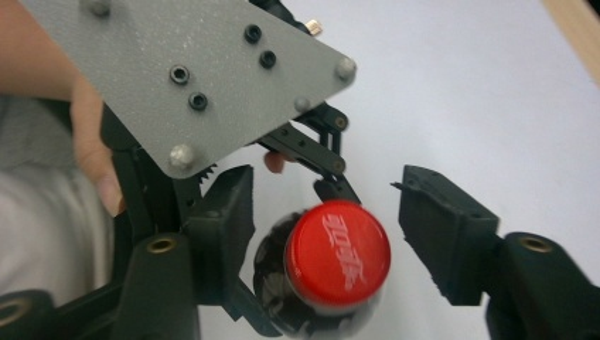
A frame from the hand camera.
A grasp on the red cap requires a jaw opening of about 3 cm.
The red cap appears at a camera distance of 8 cm.
